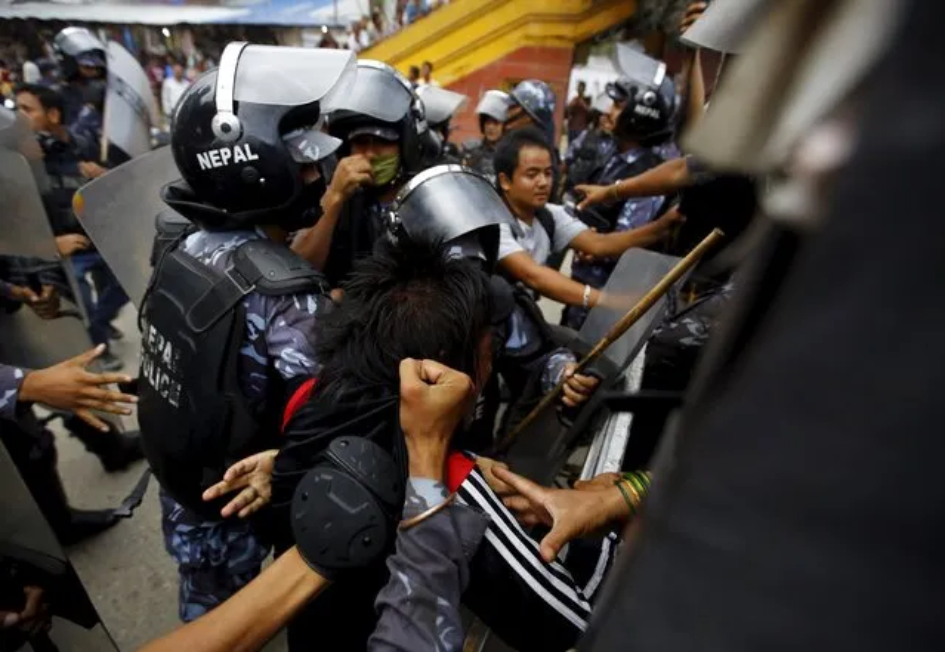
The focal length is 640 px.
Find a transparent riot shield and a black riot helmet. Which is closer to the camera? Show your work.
Transparent riot shield: pixel (611, 367), depth: about 133.4 cm
Black riot helmet: pixel (256, 136), depth: about 111.6 cm
Comparison: 111.6 < 133.4
Closer to the camera: black riot helmet
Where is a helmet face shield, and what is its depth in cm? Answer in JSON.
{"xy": [293, 76], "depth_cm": 118.0}
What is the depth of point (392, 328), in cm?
90.6
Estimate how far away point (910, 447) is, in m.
0.34
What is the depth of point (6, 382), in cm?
117.5
